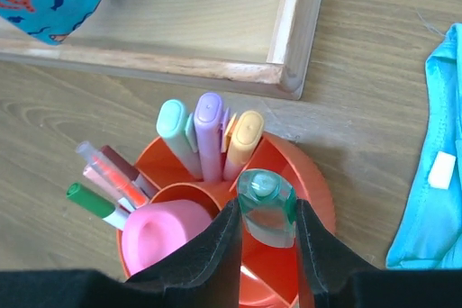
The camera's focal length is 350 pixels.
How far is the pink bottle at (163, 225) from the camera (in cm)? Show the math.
Actual span ≈ 4.5 cm
Edges: (122, 252), (197, 203)
Span in pixels = sqrt((197 - 122)^2 + (252 - 203)^2) = 90 px
Depth = focal length * actual span / span in pixels = 350 * 4.5 / 90 = 17.5 cm
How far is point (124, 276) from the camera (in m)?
0.370
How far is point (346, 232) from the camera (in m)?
0.296
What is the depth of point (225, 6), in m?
0.340
